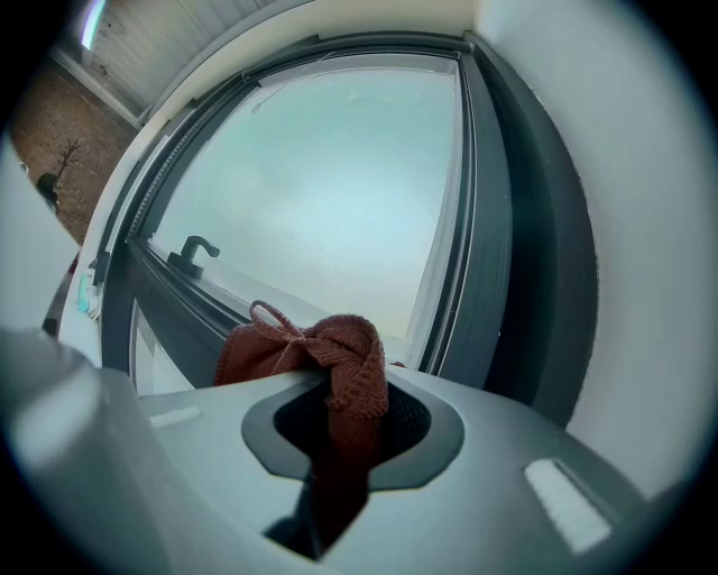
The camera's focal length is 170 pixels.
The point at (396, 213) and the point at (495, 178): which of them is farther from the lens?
The point at (396, 213)
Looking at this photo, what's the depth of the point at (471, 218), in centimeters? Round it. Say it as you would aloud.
Ten centimetres
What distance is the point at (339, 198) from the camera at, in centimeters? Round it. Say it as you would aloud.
Twenty-two centimetres
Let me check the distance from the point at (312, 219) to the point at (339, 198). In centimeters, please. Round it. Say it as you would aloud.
Five centimetres
